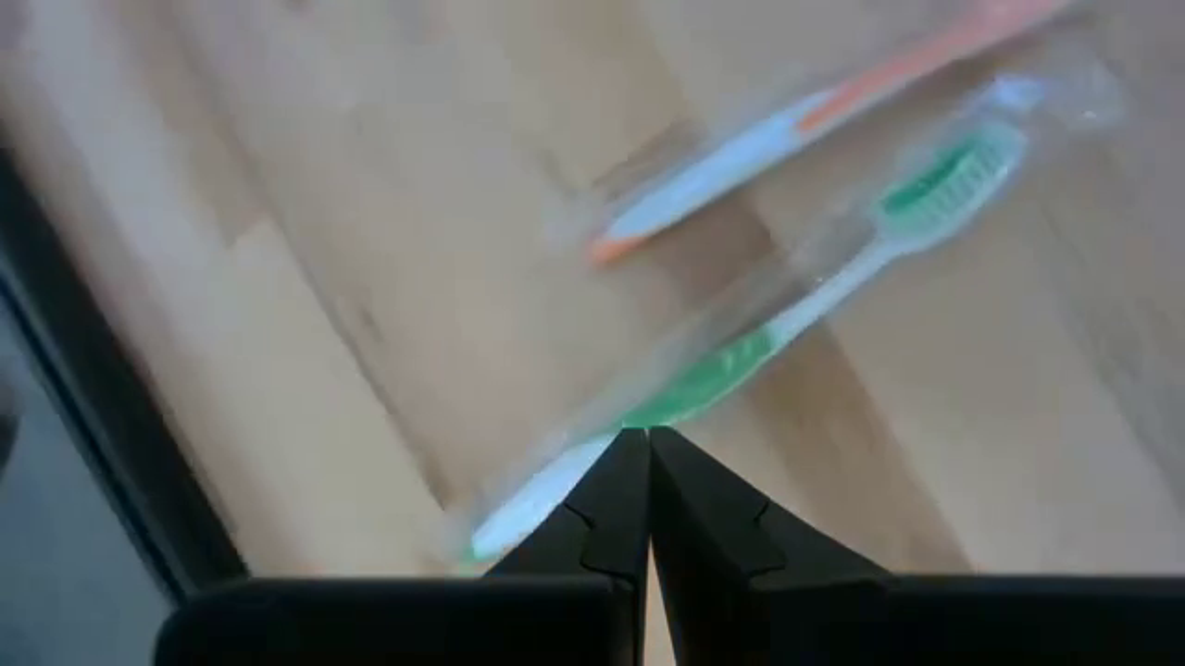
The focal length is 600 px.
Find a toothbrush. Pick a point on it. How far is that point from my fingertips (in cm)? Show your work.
Where the fingertips would meet: at (651, 443), depth ≈ 11.0 cm
Toothbrush: at (928, 206), depth ≈ 13.5 cm
Forward = object depth - fingertip depth = 13.5 - 11.0 = 2.5 cm
Right of the fingertips ≈ 6.5 cm
Down from the fingertips ≈ -4.9 cm
Straight-line distance = sqrt(forward^2 + right^2 + down^2) = sqrt(2.5^2 + 6.5^2 + (-4.9)^2) = 8.5 cm
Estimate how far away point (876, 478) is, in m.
0.147
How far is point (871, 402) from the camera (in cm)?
14.5
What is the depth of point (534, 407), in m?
0.174
